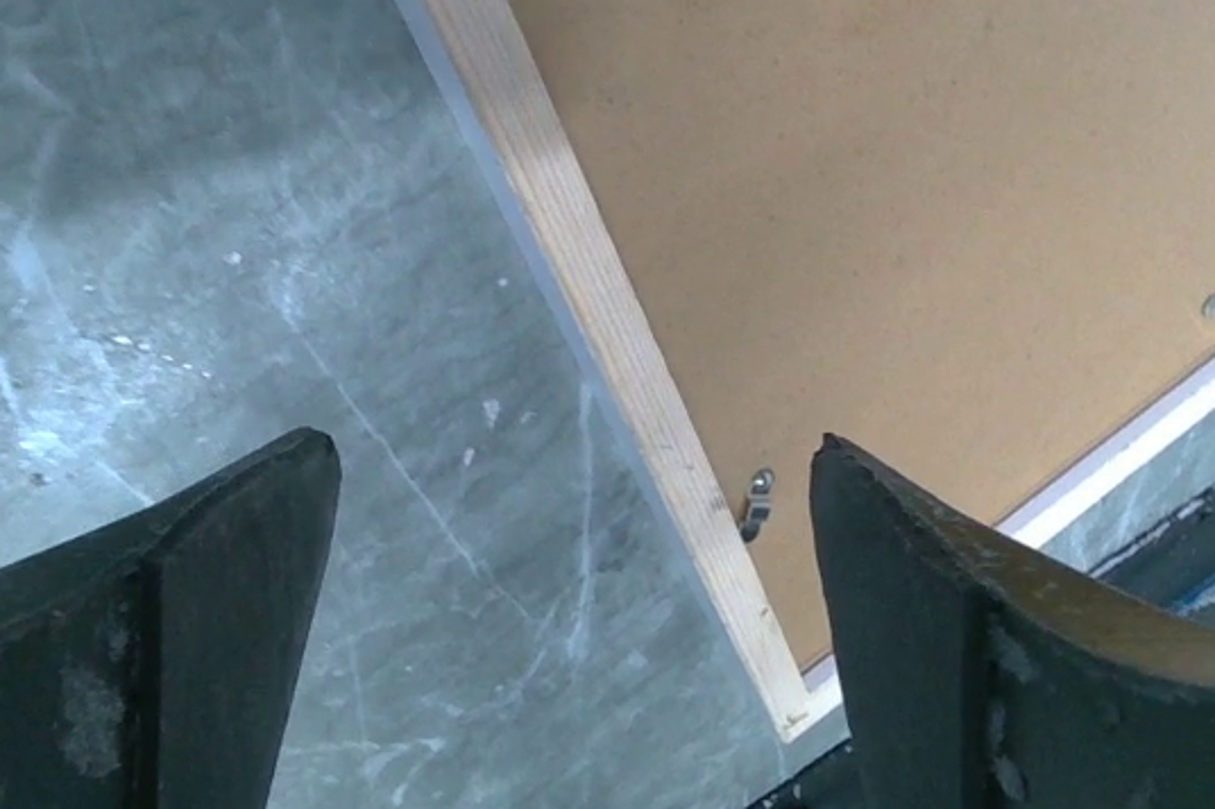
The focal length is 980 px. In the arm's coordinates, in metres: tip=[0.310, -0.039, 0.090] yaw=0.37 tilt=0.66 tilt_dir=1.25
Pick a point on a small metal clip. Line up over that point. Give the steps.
Small metal clip: at (762, 477)
Spot straight below the gripper: (420, 282)
Offset right in the image ≈ 0.092 m
Offset up in the image ≈ -0.069 m
Image right, in the arm's axes = (cos(yaw), sin(yaw)) = (cos(0.37), sin(0.37)) = (0.932, 0.362)
Image up, in the arm's axes = (-sin(yaw), cos(yaw)) = (-0.362, 0.932)
Move = offset right × image right + offset up × image up = 0.092 × (0.932, 0.362) + (-0.069) × (-0.362, 0.932) = (0.111, -0.031) m
Goal = tip + move = (0.310, -0.039) + (0.111, -0.031) = (0.421, -0.070) m
Length of the move = √(0.111² + (-0.031)²) = 0.115 m
Lined up before the move (within 0.02 m)? 0.115 ≥ 0.02, so no
